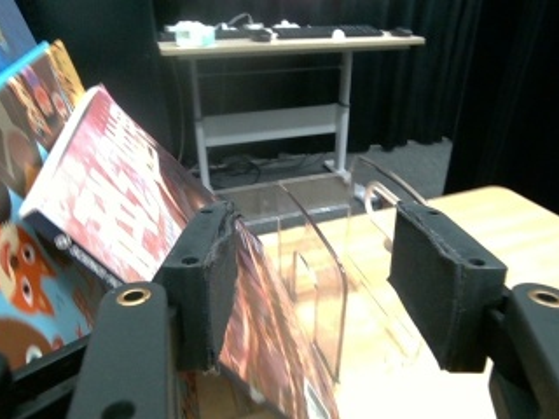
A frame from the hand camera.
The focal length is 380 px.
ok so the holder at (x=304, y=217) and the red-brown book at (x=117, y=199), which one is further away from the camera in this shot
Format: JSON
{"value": "holder"}
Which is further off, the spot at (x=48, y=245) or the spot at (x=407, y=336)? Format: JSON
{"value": "spot at (x=407, y=336)"}
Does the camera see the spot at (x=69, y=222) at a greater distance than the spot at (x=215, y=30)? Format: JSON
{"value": false}
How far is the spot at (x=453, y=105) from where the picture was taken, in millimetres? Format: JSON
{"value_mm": 2535}
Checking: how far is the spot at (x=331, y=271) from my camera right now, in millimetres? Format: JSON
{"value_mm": 282}
